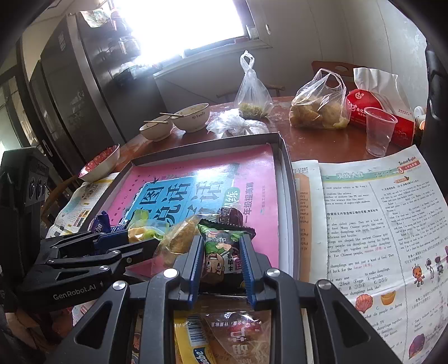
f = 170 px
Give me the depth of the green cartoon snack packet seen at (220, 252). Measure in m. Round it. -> Looks like 0.11 m.
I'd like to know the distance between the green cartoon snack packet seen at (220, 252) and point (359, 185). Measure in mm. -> Best guess: 202 mm.
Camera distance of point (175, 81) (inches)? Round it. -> About 43 in.
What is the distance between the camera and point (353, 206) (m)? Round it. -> Its depth is about 0.16 m.
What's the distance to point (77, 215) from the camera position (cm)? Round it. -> About 32 cm.
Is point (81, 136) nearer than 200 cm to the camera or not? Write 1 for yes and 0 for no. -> 1
